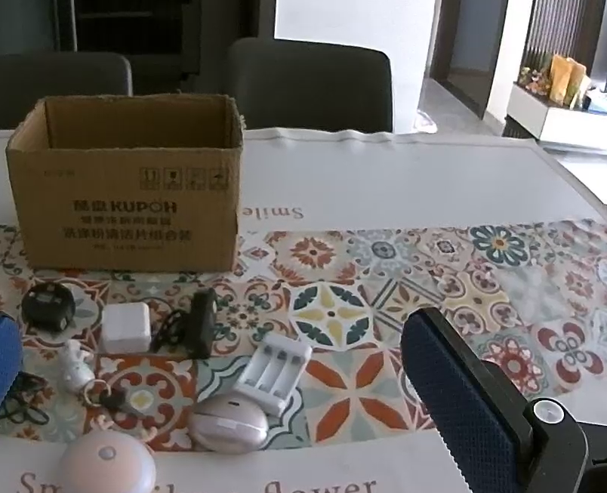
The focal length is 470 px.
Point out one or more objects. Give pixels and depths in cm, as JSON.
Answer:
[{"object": "white battery charger", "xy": [272, 371], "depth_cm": 40.9}, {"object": "pinkish oval case", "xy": [227, 423], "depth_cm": 33.6}, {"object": "patterned table runner", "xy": [429, 288], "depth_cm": 53.3}, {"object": "dining table", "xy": [467, 182], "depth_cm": 74.8}, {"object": "open cardboard box", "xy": [127, 189], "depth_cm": 41.2}, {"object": "pale round puck light", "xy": [109, 474], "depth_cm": 27.9}]

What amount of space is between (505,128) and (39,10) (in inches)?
108.21

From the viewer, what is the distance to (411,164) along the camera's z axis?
0.774 m

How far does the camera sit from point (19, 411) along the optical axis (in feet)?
1.073

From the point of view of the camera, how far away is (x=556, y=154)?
2.574 meters

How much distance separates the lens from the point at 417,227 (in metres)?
0.629

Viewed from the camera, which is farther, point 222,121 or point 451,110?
point 451,110

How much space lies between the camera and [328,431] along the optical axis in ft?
1.232

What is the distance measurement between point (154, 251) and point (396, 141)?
1.752 ft

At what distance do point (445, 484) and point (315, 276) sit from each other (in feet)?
0.889

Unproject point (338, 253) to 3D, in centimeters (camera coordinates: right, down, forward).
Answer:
(4.3, 0.9, 56.6)

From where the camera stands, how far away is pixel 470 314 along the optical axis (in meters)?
0.506

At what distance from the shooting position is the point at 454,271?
1.849 ft

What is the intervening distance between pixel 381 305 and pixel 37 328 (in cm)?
35.8

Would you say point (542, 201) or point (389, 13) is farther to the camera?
point (389, 13)

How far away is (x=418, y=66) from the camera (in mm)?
1672

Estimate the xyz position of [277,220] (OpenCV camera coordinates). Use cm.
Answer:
(-3.4, -3.3, 60.1)

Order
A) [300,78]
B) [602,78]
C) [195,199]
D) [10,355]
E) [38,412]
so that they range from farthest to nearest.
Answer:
[602,78]
[300,78]
[195,199]
[38,412]
[10,355]
